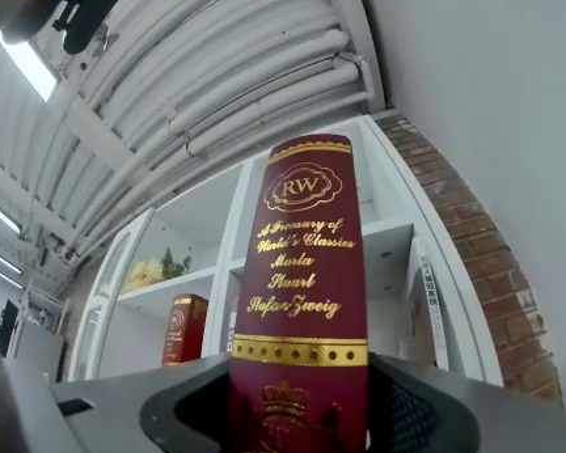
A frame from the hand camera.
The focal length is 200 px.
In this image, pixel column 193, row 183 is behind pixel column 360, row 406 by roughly 1337 millimeters.
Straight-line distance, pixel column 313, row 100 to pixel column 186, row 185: 1000 millimeters.
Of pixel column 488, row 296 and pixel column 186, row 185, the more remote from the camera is pixel column 186, row 185.
